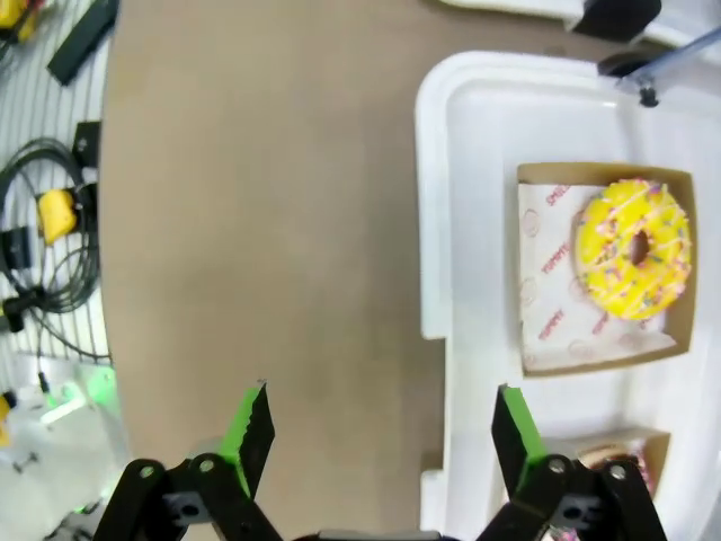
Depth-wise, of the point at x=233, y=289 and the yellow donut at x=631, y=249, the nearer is the yellow donut at x=631, y=249.
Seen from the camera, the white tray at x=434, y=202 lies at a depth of 24 cm.
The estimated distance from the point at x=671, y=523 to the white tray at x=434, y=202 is 41 cm.
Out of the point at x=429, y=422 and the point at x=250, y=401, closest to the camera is the point at x=250, y=401.
